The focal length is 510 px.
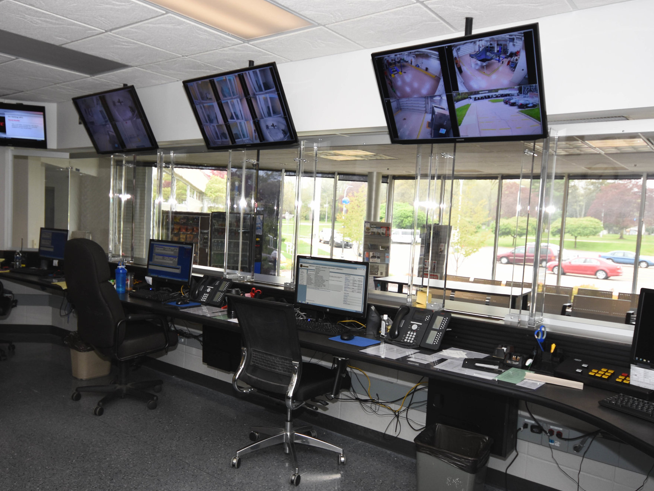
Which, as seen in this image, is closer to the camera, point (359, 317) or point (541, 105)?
point (541, 105)

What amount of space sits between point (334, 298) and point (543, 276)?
1325 millimetres

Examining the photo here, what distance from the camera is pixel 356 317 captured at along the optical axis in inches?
140

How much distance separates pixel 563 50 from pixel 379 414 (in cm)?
249

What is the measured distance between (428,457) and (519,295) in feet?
3.92

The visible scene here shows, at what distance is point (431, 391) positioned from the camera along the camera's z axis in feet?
10.1

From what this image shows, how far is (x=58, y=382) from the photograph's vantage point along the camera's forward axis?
4338 millimetres

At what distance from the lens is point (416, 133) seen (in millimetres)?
3322

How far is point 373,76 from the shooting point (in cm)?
357

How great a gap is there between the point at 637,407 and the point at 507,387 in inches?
20.4

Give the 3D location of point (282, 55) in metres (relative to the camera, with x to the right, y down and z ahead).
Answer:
(-0.33, -1.39, 3.80)

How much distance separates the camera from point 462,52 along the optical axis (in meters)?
2.91

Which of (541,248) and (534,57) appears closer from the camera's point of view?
(534,57)

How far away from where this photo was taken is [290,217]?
4.49m

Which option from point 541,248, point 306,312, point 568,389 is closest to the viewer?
point 568,389

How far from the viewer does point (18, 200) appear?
6.05m

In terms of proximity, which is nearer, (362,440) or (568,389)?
(568,389)

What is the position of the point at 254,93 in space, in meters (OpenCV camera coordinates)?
(-0.56, -1.16, 3.95)

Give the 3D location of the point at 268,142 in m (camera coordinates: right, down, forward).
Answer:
(-0.48, -0.83, 4.18)

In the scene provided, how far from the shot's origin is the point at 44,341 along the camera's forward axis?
18.8 feet

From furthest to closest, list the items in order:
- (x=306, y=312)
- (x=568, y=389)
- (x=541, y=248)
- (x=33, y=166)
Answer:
(x=33, y=166)
(x=306, y=312)
(x=541, y=248)
(x=568, y=389)

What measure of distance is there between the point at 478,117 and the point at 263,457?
2.43 m

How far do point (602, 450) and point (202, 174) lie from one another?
4458mm
